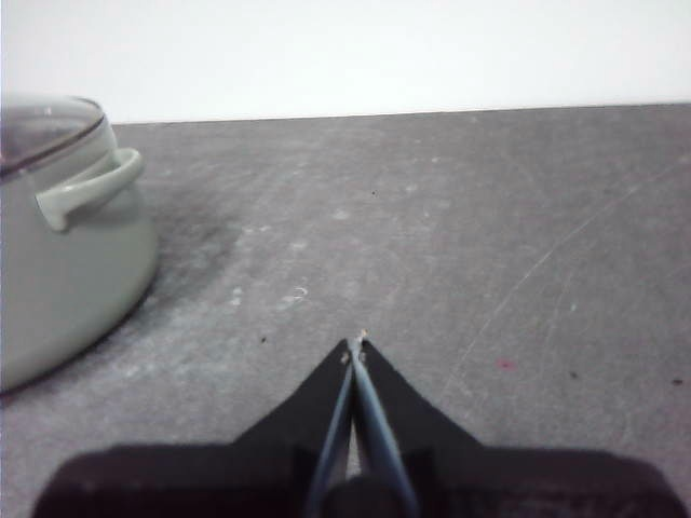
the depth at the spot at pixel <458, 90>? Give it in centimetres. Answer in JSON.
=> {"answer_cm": 71.4}
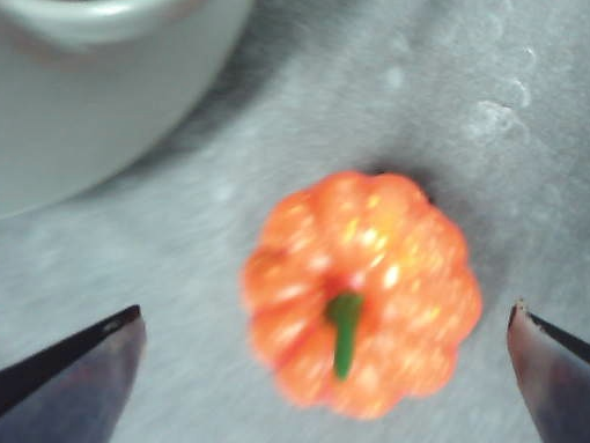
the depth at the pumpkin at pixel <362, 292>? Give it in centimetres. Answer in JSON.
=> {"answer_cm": 16.5}
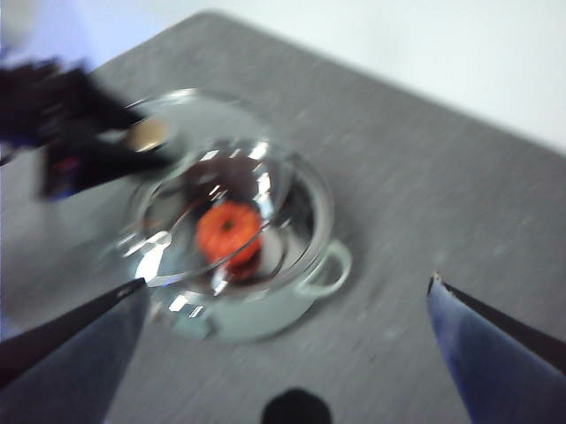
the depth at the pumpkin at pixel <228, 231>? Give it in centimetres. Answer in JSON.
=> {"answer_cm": 47.7}
